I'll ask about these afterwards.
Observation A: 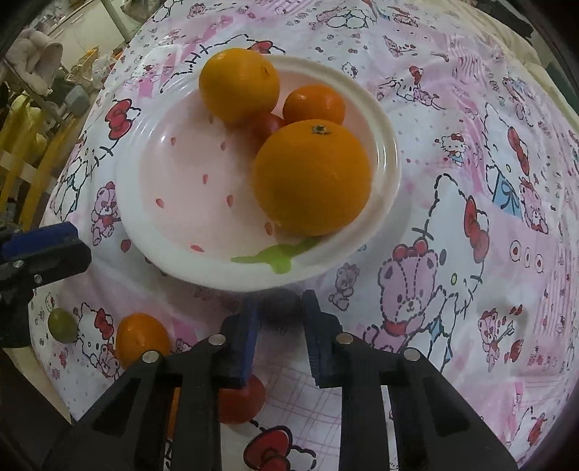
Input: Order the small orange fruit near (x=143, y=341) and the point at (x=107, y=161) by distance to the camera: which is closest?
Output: small orange fruit near (x=143, y=341)
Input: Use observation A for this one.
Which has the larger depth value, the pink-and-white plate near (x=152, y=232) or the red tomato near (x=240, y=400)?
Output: pink-and-white plate
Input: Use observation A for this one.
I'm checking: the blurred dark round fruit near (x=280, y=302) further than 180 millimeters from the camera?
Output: No.
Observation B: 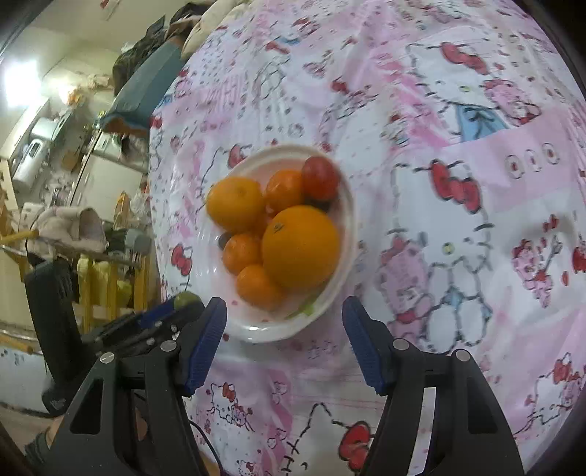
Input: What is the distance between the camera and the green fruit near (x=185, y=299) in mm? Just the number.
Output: 205
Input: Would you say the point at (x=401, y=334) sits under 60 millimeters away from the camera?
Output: No.
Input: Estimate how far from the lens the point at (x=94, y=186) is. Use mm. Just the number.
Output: 1705
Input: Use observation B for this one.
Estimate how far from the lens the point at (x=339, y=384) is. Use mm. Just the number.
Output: 151
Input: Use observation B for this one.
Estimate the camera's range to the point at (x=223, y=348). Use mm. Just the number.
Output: 231
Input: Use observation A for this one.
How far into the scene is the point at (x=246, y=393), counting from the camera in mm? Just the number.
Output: 98
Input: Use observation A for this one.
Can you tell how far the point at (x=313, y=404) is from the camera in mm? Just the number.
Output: 107
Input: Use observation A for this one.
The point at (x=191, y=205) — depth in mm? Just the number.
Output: 143
